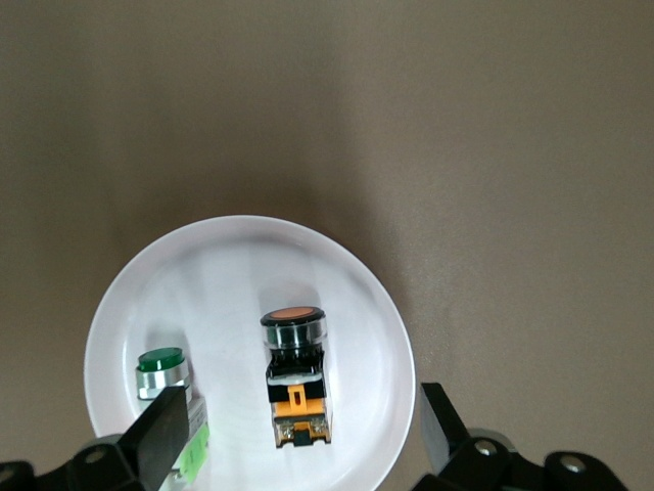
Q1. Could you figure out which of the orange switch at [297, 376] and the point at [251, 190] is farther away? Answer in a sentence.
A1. For the orange switch at [297, 376] versus the point at [251, 190], the deeper object is the point at [251, 190].

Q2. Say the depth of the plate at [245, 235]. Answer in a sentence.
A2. The distance from the camera to the plate at [245, 235] is 22.2 centimetres.

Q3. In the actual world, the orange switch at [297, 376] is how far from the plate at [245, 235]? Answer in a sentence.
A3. Measured point to point, the orange switch at [297, 376] and the plate at [245, 235] are 8.2 centimetres apart.

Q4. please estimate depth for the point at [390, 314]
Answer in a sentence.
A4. The point at [390, 314] has a depth from the camera of 21.4 centimetres.

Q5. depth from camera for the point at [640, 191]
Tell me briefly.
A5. The depth of the point at [640, 191] is 21.8 centimetres.

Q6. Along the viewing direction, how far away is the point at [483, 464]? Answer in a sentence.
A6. Looking through the camera, the point at [483, 464] is about 9.7 centimetres away.

